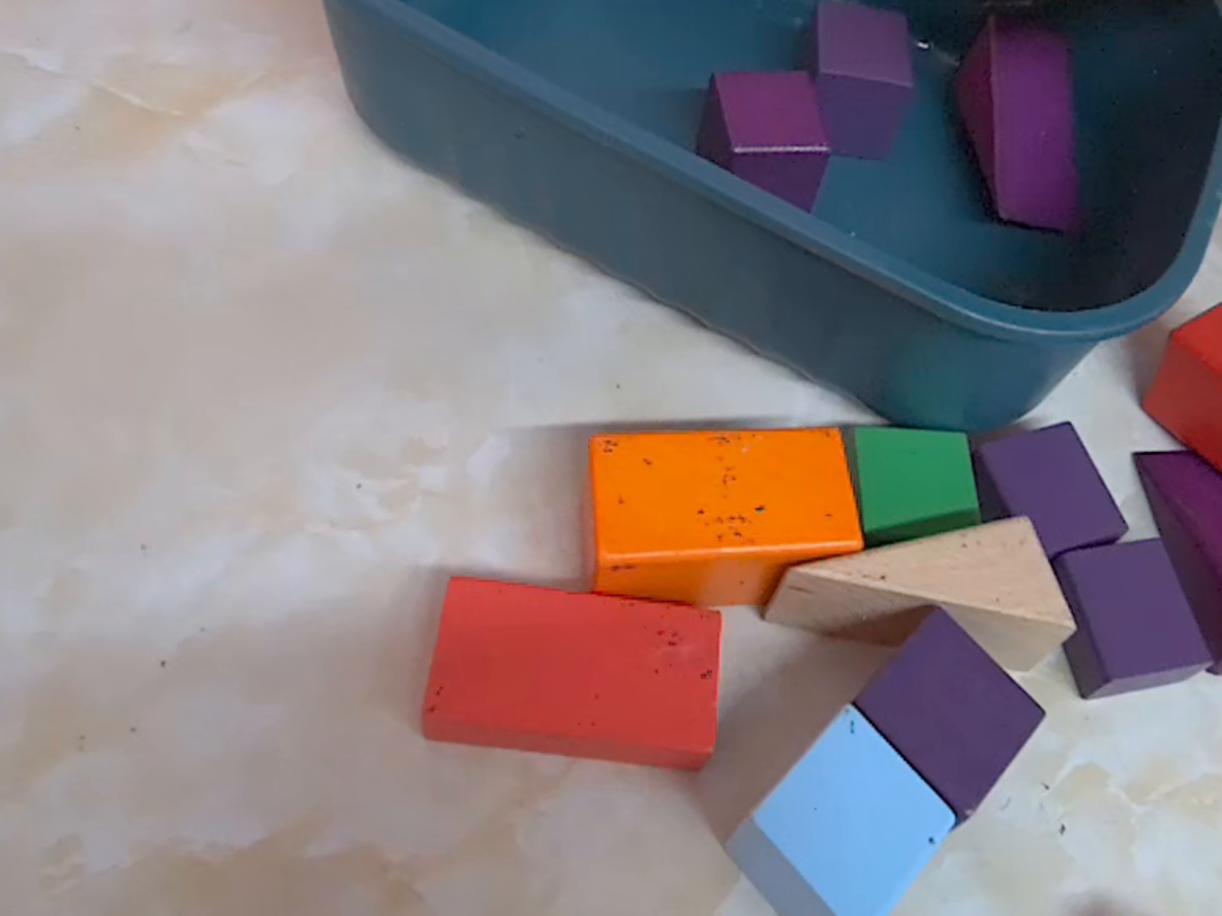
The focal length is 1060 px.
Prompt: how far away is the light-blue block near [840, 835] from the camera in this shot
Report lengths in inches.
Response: 7.8 in

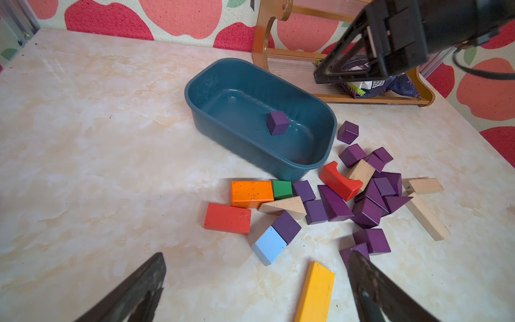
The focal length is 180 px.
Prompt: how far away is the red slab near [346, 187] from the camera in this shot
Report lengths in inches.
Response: 11.0 in

